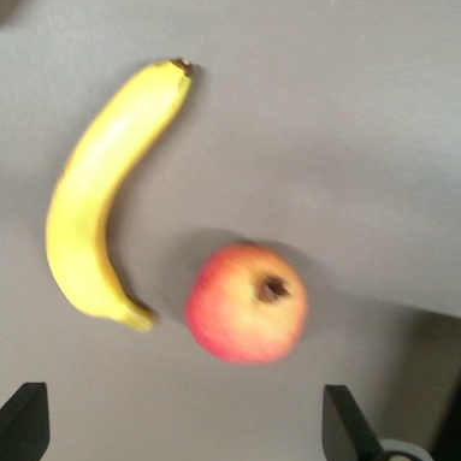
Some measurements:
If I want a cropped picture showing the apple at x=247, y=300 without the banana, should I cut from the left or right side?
Left.
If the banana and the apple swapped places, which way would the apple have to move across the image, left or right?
Left.
